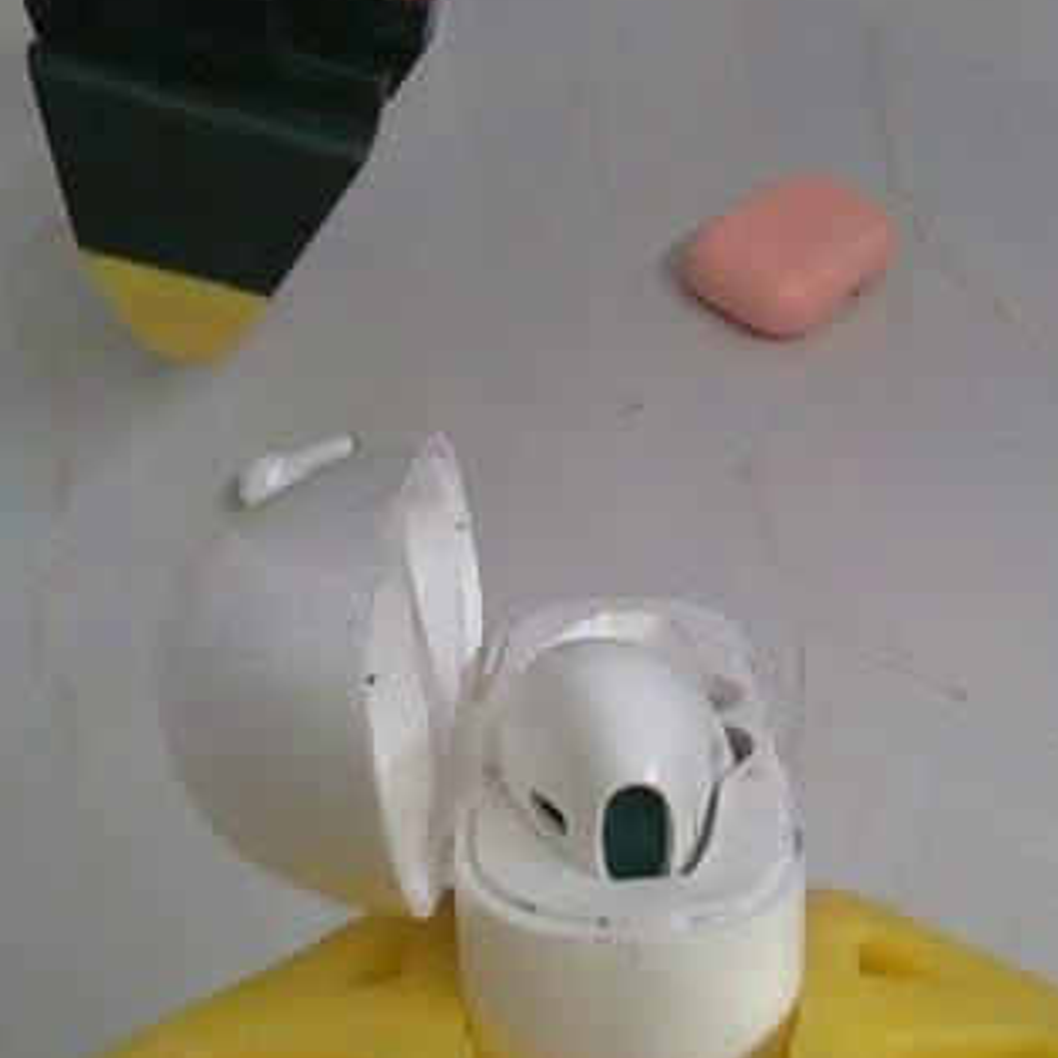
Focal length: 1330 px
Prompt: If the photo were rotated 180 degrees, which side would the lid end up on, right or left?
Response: right

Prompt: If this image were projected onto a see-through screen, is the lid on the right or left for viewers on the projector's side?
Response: left

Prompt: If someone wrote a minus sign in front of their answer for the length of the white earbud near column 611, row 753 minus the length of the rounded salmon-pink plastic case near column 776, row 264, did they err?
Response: no

